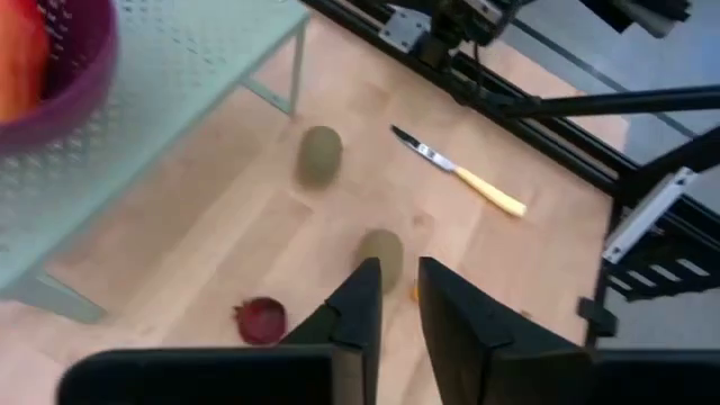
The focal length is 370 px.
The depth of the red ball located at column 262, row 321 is 33.0cm.
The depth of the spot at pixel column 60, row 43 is 22.6cm.
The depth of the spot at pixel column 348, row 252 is 41.9cm.
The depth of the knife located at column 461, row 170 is 49.7cm.
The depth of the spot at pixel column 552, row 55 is 199.6cm.
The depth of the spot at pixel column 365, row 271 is 9.4cm.
